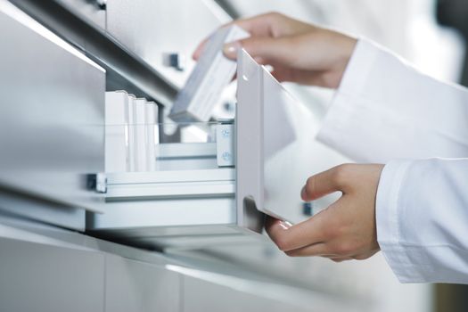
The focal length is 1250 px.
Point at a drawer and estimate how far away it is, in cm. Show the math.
Location: (210, 184)
Endpoints: (98, 234), (312, 118)
Size in the image = √((312 − 98)² + (234 − 118)²) = 243 px
Physical size ≈ 22.6 cm
Depth = focal length × physical size ÷ size in the image = 1250 × 22.6 ÷ 243 = 116.3 cm
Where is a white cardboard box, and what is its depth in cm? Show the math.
Location: (207, 78)
Endpoints: (184, 121), (235, 26)
Size in the image = √((235 − 184)² + (121 − 26)²) = 108 px
Physical size ≈ 12.5 cm
Depth = focal length × physical size ÷ size in the image = 1250 × 12.5 ÷ 108 = 144.7 cm
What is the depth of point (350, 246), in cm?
125.3
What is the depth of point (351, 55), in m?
1.663
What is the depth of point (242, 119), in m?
1.125
